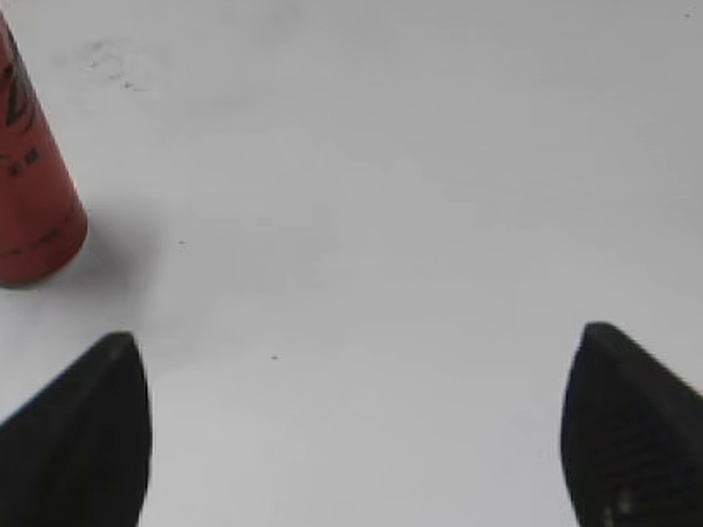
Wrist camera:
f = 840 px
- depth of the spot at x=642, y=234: 0.404 meters
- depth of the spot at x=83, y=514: 0.096 meters
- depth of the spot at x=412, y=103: 0.451 meters
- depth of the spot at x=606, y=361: 0.107 meters
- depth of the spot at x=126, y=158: 0.431 meters
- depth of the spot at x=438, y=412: 0.355 meters
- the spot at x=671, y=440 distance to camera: 0.089 meters
